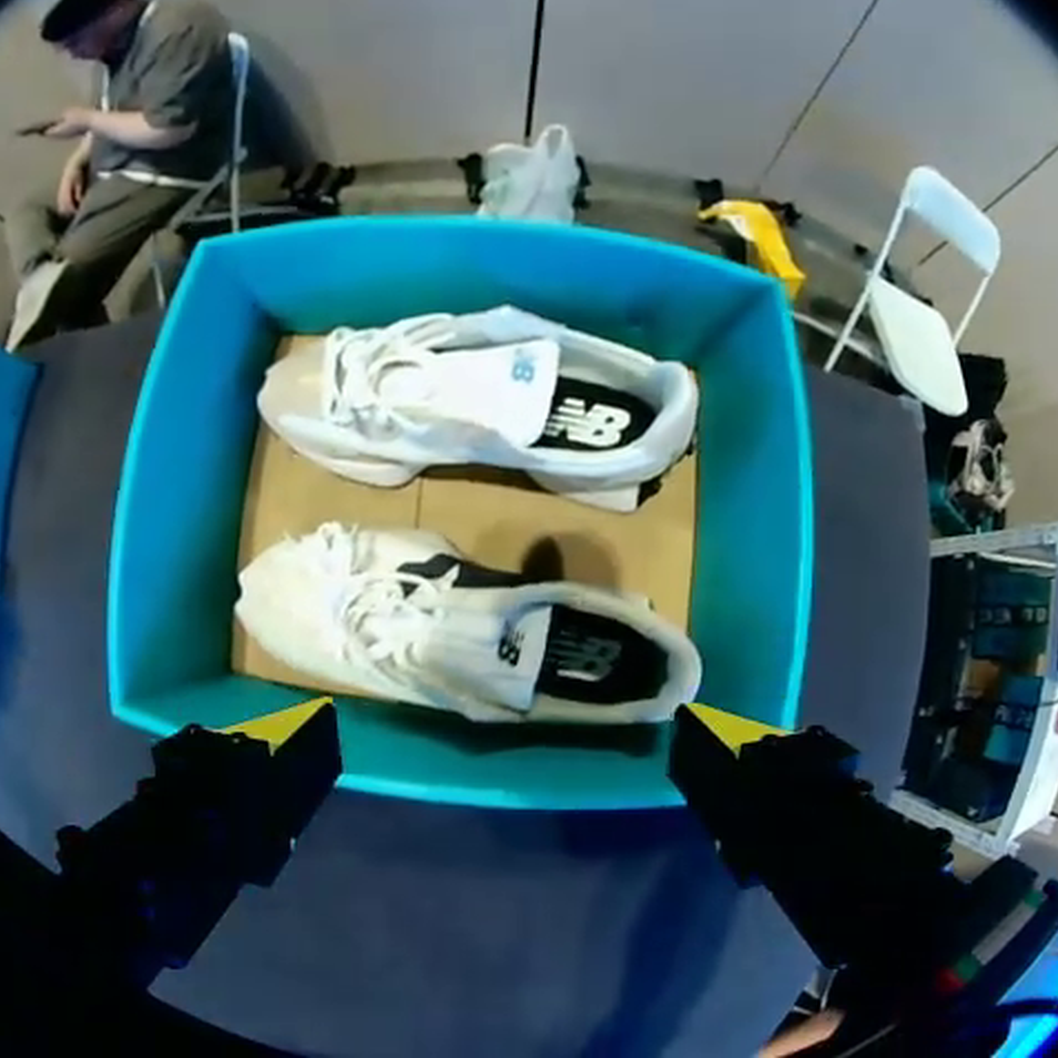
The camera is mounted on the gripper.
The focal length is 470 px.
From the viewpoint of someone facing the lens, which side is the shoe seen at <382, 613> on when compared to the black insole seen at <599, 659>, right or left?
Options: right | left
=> right
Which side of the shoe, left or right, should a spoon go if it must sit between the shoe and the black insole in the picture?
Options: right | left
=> right
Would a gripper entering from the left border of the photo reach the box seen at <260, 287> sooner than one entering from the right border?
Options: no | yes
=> yes
